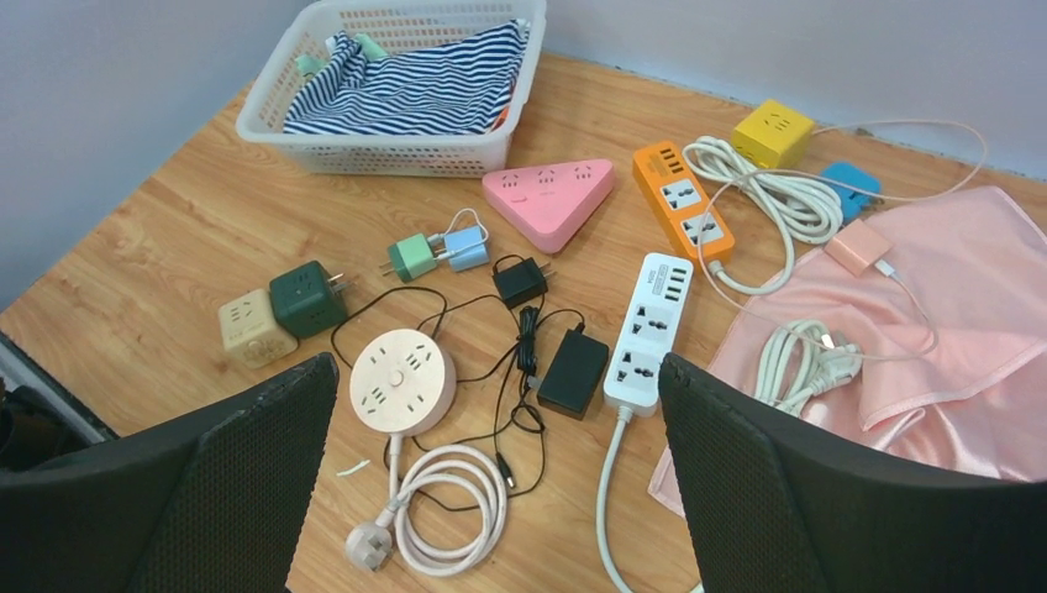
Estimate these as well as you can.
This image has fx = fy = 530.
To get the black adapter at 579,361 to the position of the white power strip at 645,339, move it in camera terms 6.1 centimeters right, 2.0 centimeters up and 0.1 centimeters forward.
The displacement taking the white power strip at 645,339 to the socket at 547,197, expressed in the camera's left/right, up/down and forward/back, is 8.5 centimeters left, 14.7 centimeters up and 8.8 centimeters forward.
